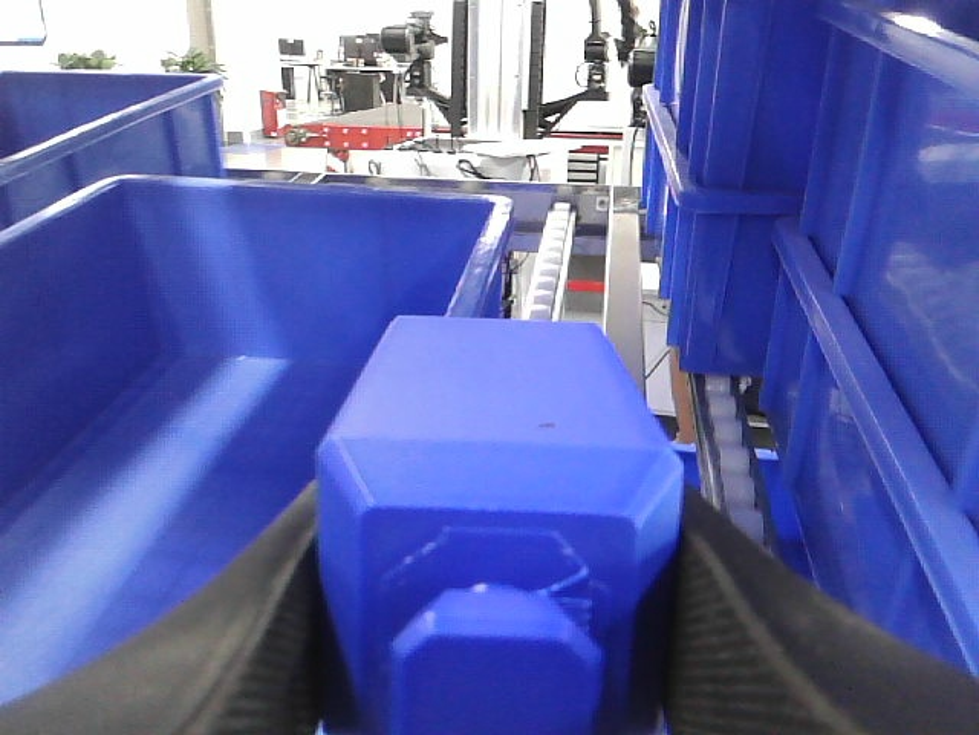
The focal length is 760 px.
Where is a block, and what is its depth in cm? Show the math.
Pixel: (497, 443)
Opposite edges: (318, 525), (679, 525)
Size in pixels = 679 - 318 = 361 px
Actual size ~ 4.4 cm
Distance from the camera = focal length * actual size / size in pixels = 760 * 4.4 / 361 = 9.3 cm
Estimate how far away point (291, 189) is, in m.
0.630
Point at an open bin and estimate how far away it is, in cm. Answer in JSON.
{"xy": [230, 308], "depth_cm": 69.3}
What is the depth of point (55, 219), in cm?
57.3
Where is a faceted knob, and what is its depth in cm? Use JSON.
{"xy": [491, 659], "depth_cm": 7.7}
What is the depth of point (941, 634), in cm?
30.9
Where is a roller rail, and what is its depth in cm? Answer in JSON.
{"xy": [548, 259], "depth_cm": 94.8}
